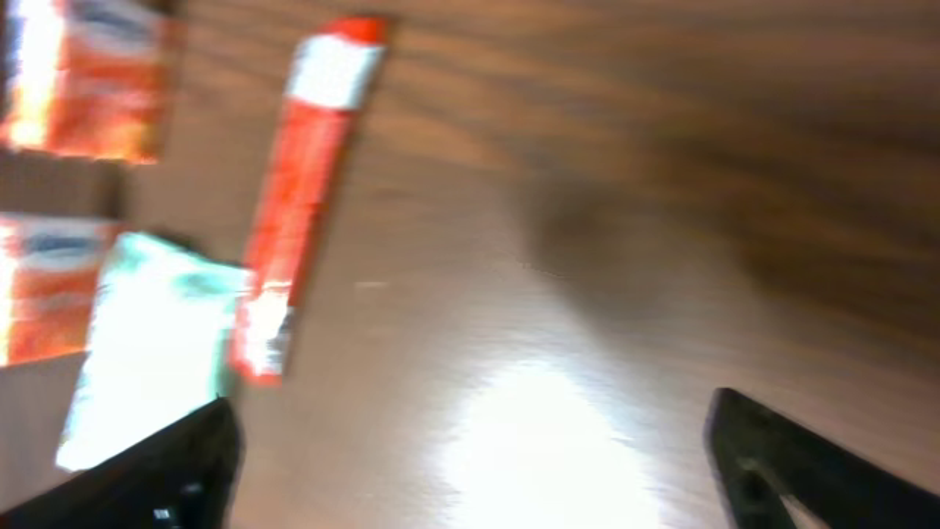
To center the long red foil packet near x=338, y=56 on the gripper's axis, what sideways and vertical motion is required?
Left by 4.9 centimeters, up by 6.7 centimeters.
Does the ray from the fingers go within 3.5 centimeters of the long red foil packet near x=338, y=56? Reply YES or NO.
NO.
